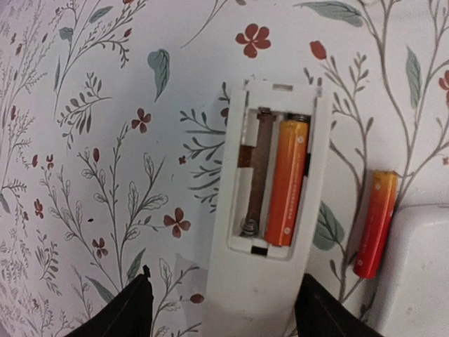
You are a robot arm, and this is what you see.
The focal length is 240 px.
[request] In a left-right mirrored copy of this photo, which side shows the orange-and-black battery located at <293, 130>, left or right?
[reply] left
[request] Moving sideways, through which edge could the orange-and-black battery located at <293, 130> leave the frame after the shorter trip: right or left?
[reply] right
